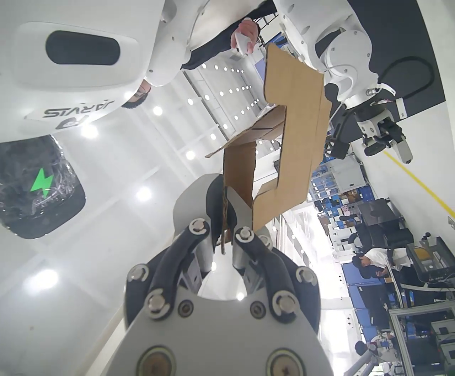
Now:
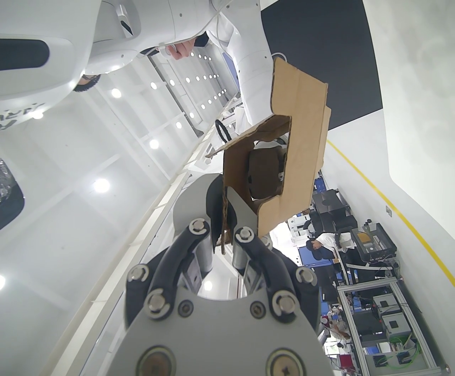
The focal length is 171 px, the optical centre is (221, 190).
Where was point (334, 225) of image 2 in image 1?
[385, 239]
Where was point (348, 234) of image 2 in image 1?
[403, 250]
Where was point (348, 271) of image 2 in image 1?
[402, 292]
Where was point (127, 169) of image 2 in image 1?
[166, 179]
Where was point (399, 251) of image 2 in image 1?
out of view
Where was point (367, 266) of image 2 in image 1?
[425, 287]
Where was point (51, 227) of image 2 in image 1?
[100, 231]
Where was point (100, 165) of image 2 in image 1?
[143, 175]
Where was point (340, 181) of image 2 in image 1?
[391, 188]
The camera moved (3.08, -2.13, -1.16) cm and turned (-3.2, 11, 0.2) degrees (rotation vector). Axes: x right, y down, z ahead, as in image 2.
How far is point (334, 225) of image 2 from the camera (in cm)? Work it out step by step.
In image 1: (385, 239)
Lens distortion: too large to triangulate
Estimated depth ≈ 387.0 cm
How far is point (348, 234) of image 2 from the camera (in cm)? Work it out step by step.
In image 1: (403, 250)
Lens distortion: too large to triangulate
Estimated depth ≈ 286.8 cm
